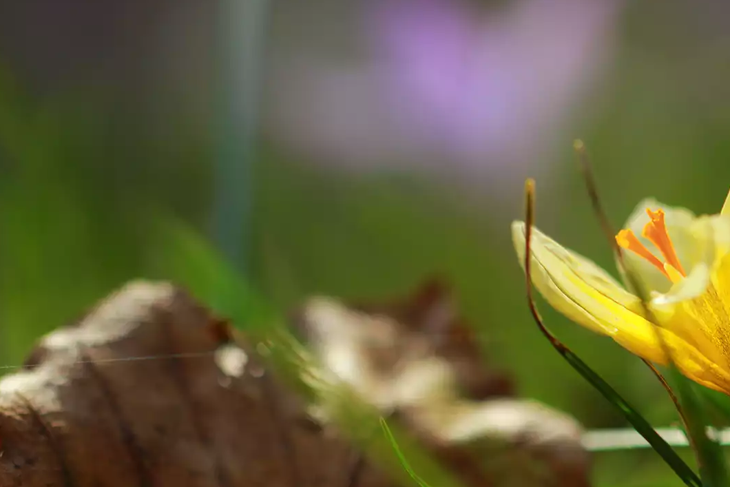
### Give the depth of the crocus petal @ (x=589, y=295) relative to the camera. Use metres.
Approximately 0.152 m.

